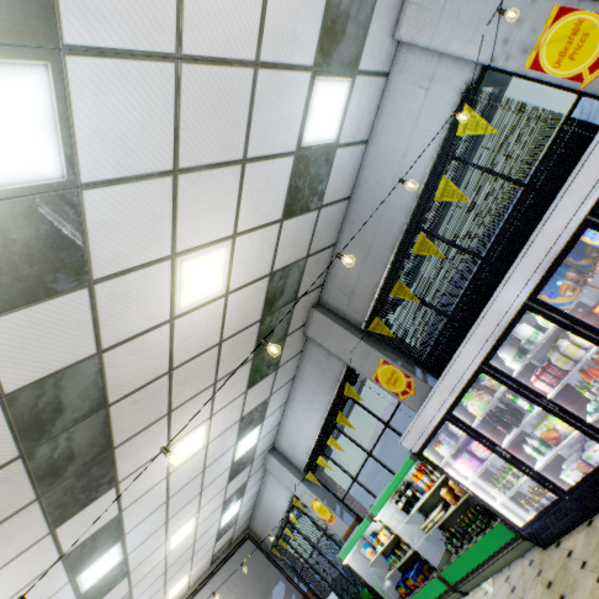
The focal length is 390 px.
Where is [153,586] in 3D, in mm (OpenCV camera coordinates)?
(-3497, 6852, 9092)

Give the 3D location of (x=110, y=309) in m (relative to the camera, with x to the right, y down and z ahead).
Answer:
(-1.85, 0.11, 3.81)

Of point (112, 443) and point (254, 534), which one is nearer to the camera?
point (112, 443)

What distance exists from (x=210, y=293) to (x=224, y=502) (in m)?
7.43

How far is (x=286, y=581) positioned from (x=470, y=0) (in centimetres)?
1519

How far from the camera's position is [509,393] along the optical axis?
5321 millimetres

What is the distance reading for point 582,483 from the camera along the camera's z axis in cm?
473

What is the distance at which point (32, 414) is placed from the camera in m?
3.71

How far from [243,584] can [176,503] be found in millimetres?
7007

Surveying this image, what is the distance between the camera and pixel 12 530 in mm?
4313

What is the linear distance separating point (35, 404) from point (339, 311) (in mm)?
5213

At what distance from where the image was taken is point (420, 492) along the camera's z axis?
24.5ft

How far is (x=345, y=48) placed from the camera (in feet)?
15.1

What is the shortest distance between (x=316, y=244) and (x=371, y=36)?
9.38ft

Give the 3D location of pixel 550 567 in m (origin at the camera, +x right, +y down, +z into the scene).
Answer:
(3.15, 3.38, 4.92)

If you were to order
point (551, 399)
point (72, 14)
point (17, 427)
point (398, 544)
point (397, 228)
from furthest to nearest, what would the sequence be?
point (398, 544) > point (397, 228) > point (551, 399) > point (17, 427) > point (72, 14)

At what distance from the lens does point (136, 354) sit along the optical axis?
443cm

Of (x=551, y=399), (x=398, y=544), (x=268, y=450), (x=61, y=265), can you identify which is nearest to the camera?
(x=61, y=265)

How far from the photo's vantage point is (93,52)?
8.57 ft

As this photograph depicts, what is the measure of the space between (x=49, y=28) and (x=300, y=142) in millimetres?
2867

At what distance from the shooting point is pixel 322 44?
4.26 m

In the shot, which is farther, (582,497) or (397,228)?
(397,228)

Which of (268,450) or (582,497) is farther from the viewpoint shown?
(268,450)
